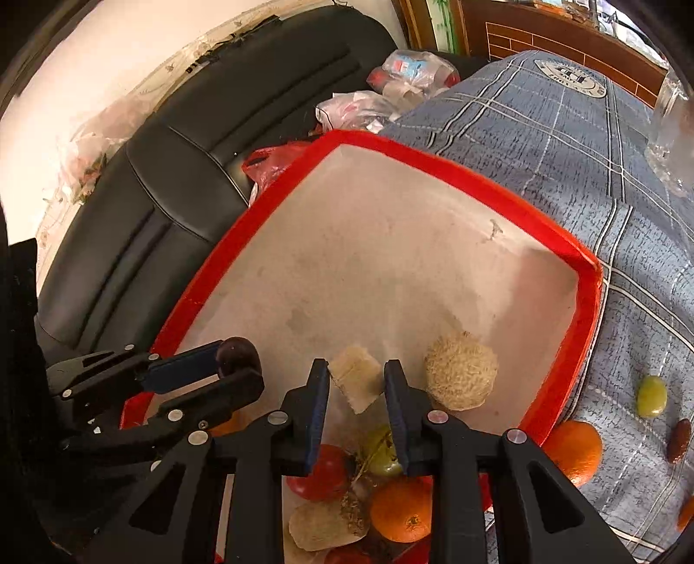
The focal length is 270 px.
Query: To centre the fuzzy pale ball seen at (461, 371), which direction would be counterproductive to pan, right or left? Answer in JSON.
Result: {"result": "left"}
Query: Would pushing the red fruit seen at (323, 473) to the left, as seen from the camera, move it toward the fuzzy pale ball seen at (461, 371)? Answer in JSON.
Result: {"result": "no"}
